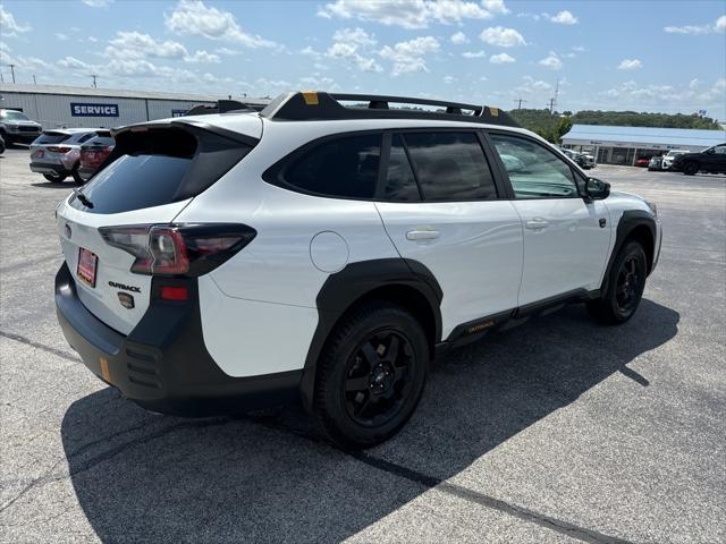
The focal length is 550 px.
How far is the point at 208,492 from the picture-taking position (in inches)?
103

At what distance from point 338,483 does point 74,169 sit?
580 inches

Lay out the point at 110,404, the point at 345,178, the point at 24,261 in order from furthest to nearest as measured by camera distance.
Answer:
the point at 24,261, the point at 110,404, the point at 345,178

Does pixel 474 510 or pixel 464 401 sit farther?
pixel 464 401

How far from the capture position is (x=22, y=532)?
2.34m

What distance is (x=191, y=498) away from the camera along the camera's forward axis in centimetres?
258

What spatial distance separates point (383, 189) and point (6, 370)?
299cm

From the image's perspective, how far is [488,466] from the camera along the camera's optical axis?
2871 mm

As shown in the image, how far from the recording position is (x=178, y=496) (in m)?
2.59

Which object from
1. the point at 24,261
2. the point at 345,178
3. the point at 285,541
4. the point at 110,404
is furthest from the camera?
the point at 24,261

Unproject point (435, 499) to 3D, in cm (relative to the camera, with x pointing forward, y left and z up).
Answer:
(260, -34, -108)

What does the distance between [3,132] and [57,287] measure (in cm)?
2981

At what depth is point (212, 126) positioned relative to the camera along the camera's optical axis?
8.48 feet

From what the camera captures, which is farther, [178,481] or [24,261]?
[24,261]

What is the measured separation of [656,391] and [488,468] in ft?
5.50

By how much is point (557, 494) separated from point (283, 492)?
4.34 ft

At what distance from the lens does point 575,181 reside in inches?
168

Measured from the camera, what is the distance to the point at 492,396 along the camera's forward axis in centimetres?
366

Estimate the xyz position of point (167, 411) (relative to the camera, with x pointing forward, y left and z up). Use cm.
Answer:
(240, 85, -61)

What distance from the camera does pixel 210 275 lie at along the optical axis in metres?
2.26

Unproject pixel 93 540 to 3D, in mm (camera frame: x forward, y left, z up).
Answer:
(2307, 1131, -1126)

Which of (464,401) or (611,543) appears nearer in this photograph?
(611,543)

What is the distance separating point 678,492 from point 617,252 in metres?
2.45
